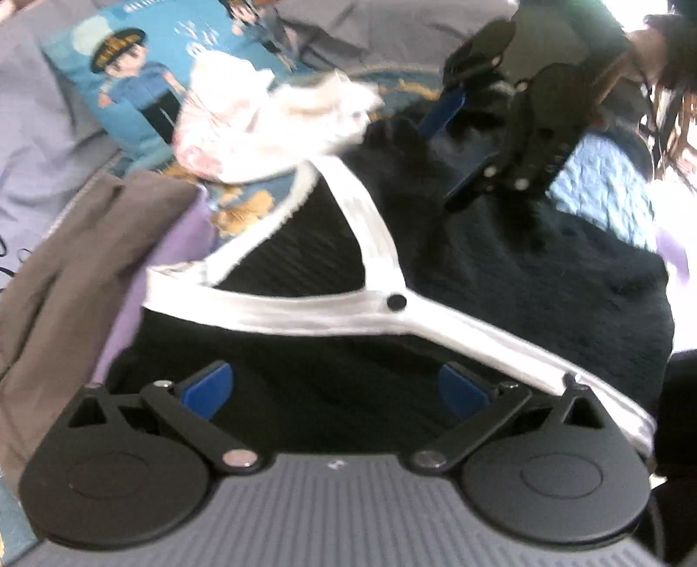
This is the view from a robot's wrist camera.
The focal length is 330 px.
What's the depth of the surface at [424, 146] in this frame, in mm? 275 millimeters.
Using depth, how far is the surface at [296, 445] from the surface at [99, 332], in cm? 16.9 centimeters.
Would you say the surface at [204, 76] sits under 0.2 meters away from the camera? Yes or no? No.
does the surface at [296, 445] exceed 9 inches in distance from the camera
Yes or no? No.
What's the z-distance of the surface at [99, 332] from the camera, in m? 0.197 meters.
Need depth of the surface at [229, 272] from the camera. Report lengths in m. 0.232 meters.
